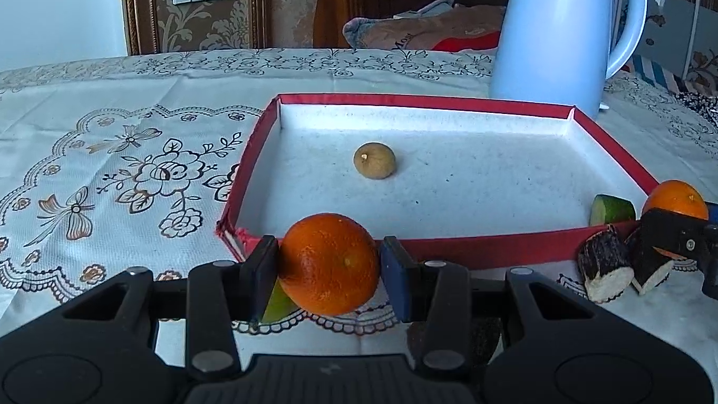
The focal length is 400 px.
The red-edged white tray seen at [492, 248] or the small brown longan seen at [375, 160], which one's closer?

the red-edged white tray

Width of the small brown longan seen at [375, 160] greater than 0.08 m? Write 1 for yes and 0 for no.

0

Which is farther out, the orange seen at [329, 262] or the white electric kettle seen at [564, 20]?

the white electric kettle

